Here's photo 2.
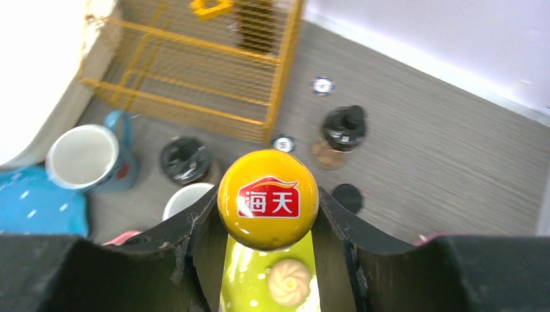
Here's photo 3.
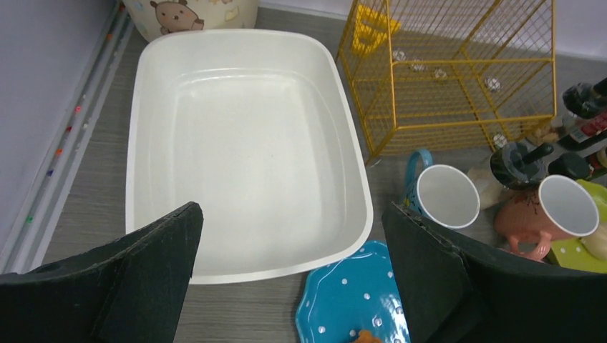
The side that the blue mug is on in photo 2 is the left.
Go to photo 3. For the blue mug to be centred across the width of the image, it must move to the left.
